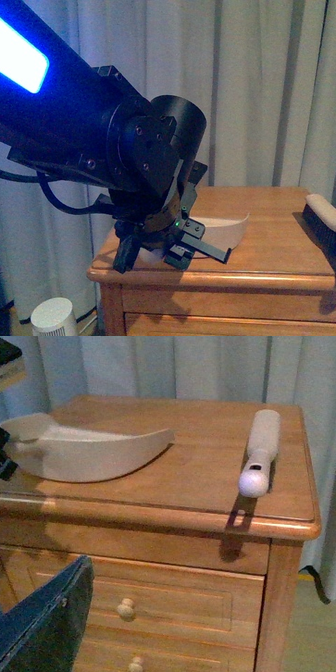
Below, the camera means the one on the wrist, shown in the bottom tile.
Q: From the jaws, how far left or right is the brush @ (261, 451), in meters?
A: right by 0.048 m
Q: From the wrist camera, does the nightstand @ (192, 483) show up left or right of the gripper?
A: left
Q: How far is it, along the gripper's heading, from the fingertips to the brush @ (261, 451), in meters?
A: 0.302 m
